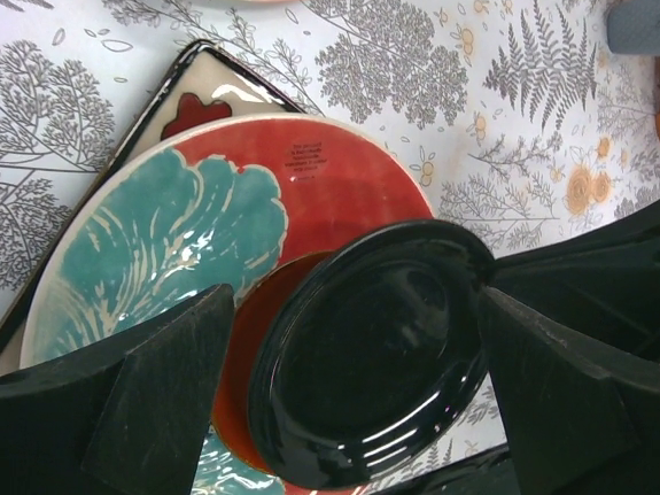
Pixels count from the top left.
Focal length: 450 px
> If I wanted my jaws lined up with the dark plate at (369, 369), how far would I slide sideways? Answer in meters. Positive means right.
0.007
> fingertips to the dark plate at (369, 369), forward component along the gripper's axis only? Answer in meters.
0.018
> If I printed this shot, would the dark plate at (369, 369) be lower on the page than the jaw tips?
yes
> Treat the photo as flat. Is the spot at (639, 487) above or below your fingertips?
below
